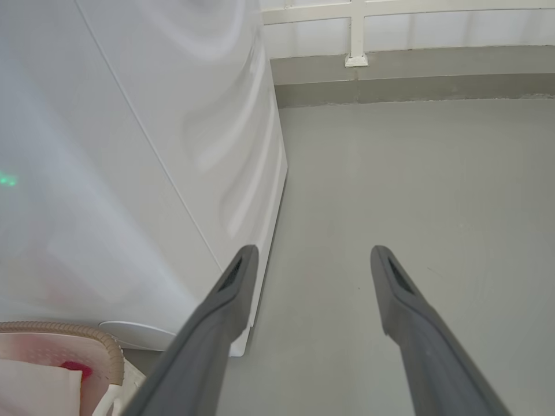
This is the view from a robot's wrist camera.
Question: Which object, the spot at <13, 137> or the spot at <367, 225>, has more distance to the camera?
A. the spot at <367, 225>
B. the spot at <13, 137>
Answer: A

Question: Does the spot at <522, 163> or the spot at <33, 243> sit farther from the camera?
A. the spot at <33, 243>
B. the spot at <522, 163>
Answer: B

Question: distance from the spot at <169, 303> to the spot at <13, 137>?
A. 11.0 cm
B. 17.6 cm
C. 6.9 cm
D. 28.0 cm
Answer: B

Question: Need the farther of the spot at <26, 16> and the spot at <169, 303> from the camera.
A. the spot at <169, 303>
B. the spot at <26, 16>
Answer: A

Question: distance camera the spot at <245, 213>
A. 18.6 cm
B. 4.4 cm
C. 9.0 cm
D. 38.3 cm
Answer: D

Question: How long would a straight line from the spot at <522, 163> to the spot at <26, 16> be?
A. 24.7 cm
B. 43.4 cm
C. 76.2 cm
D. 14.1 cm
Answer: C

